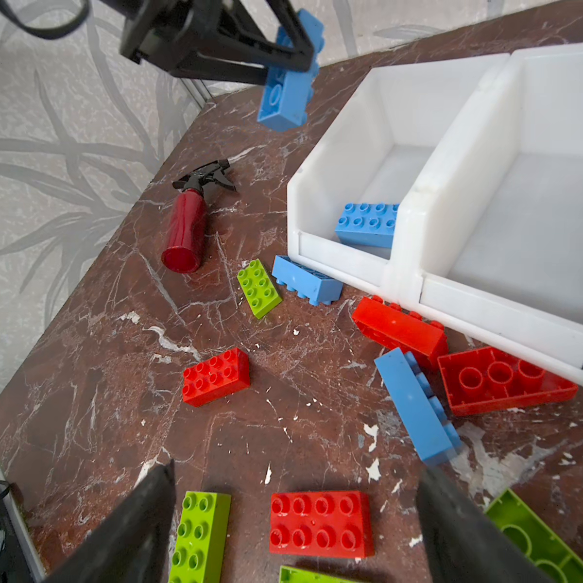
Query: To separate the blue brick at (314, 286) from the green lego at (204, 519) by inserting the gripper between them, on which side of the green lego at (204, 519) does it enter in the image, left or right?
Result: right
Query: Relative to the blue lego at (434, 436), is a rightward gripper move in the camera view a move toward or away from it?
Result: toward
Query: If I push the green lego at (204, 519) from its left side, will it move away from the centre or toward the centre of the photo?
Result: toward the centre
Query: Would the blue lego at (434, 436) need a longer hook than the blue brick at (314, 286) to pull it in to the camera?
Result: no
Query: If this photo were mirrored by mistake, on which side of the blue lego at (434, 436) would the blue brick at (314, 286) appear, left or right?
Result: right
